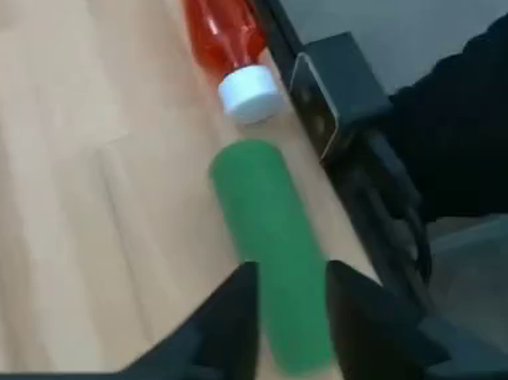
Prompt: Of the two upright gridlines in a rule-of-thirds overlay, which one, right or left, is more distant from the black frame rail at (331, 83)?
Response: left

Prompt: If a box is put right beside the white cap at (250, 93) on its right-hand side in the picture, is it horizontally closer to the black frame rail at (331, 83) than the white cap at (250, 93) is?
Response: yes

